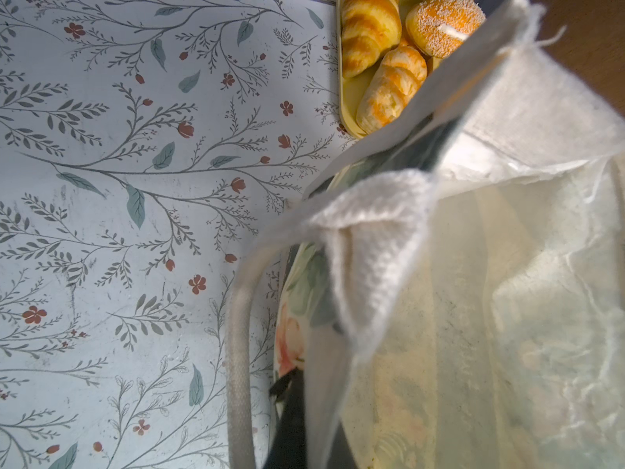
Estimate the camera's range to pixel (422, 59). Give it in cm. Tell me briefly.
From the lens, pixel (422, 59) is about 33.6 cm away.
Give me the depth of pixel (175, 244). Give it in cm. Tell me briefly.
The z-distance from the camera to pixel (175, 244) is 25.8 cm.
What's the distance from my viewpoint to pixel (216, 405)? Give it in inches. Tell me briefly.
The z-distance from the camera to pixel (216, 405) is 10.0 in.
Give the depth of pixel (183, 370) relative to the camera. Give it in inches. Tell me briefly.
Relative to the camera, pixel (183, 370) sits at a depth of 9.8 in.
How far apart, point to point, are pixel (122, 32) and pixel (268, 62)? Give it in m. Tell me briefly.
Pixel (122, 32) and pixel (268, 62) are 0.149 m apart.
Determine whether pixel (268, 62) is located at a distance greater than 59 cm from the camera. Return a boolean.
false
